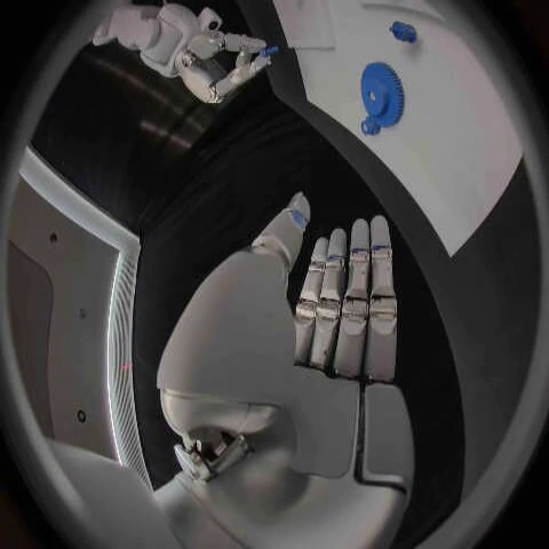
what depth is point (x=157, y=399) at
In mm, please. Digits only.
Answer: 743
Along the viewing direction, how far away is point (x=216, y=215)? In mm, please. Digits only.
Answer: 889
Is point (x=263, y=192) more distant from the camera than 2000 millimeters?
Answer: No.
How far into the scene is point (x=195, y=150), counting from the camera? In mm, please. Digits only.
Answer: 1024
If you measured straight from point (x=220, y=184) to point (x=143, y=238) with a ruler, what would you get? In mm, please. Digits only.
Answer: 1079
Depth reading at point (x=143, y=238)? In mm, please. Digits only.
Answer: 1272
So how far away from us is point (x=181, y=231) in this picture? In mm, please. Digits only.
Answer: 997
